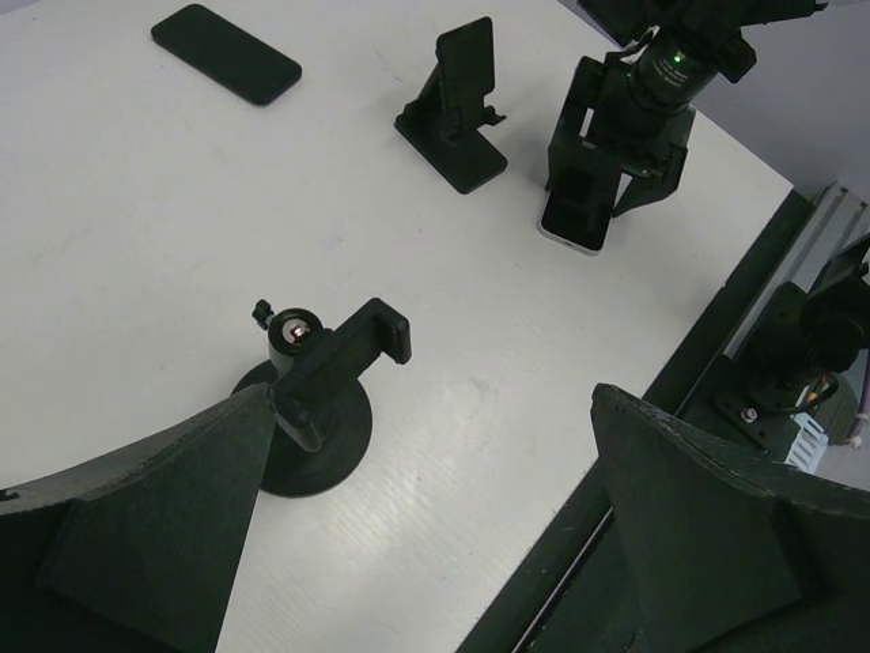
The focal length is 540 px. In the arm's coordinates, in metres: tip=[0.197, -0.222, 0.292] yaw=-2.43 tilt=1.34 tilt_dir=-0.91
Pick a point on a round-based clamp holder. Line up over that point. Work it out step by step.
Round-based clamp holder: pixel (320, 408)
Where the gripper would land: (356, 517)
Gap right in the picture: about -0.032 m
Gap up in the picture: about 0.029 m
Picture right, in the arm's axes = (cos(yaw), sin(yaw)) = (cos(-2.43), sin(-2.43)) = (-0.757, -0.653)
Picture up, in the arm's axes = (-sin(yaw), cos(yaw)) = (0.653, -0.757)
Move = gap right * picture right + gap up * picture up = -0.032 * (-0.757, -0.653) + 0.029 * (0.653, -0.757) = (0.043, -0.001) m
Target = tip + move = (0.197, -0.222) + (0.043, -0.001) = (0.240, -0.223) m
Distance to move = sqrt(0.043^2 + (-0.001)^2) = 0.043 m
Lined up already (within 0.02 m)? 0.043 >= 0.02, so no
